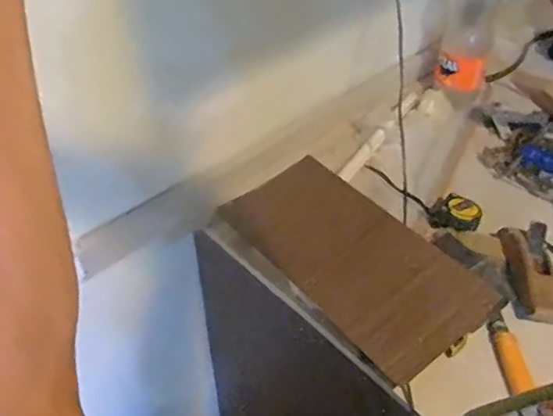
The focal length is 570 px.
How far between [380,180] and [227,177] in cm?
27.4

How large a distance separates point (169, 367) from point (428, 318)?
2.505 ft

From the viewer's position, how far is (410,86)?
49.85 inches

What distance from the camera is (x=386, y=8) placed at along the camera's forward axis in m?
0.98

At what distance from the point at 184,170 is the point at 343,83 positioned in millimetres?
329

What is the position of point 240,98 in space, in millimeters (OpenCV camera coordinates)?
(-64, -193, 997)

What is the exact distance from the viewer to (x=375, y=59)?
102.3 centimetres

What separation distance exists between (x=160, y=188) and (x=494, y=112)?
2.252 feet

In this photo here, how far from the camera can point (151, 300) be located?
1338mm

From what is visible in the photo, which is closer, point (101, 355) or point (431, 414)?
point (431, 414)

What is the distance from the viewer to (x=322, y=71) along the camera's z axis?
3.349ft

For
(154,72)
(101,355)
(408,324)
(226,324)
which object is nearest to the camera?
(408,324)

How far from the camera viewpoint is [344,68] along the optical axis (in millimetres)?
1024

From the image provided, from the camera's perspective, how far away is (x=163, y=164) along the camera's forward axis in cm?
97.5

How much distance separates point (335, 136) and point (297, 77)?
0.453 ft

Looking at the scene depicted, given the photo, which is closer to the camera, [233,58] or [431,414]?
[431,414]

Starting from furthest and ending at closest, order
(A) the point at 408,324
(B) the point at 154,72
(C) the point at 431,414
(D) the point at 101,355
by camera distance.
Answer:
(D) the point at 101,355 > (B) the point at 154,72 > (A) the point at 408,324 > (C) the point at 431,414

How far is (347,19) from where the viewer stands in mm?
978

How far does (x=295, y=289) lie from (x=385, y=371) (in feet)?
0.56

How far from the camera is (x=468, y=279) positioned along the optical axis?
2.757 feet

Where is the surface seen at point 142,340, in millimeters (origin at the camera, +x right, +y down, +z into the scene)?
(-313, 310, 1328)

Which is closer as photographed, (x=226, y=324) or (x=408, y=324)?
(x=408, y=324)

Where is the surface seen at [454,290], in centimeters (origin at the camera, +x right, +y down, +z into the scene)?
(26.1, 12.1, 83.1)
